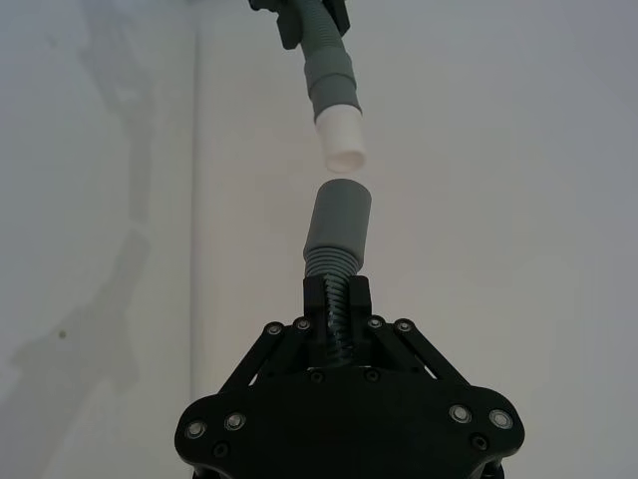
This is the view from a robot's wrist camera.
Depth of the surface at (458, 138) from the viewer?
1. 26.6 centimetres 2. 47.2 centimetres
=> 2.
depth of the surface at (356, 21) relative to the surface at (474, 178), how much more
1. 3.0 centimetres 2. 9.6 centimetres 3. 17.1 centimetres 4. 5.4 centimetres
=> 2.
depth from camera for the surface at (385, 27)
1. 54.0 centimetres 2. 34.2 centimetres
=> 1.
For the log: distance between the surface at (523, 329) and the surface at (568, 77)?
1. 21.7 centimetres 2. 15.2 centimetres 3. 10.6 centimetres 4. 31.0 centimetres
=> 4.
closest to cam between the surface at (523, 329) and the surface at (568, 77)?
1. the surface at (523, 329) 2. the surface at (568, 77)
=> 1.
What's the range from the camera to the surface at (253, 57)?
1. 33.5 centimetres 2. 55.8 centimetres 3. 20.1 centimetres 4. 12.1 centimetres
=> 2.
